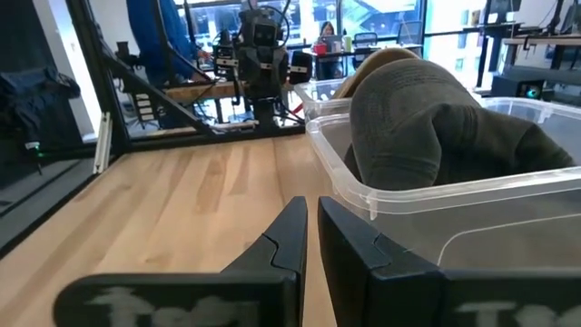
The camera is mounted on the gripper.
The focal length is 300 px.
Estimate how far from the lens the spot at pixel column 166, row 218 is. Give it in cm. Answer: 44.1
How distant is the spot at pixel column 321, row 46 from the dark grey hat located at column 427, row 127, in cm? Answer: 380.8
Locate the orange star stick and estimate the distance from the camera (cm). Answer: Not in this picture.
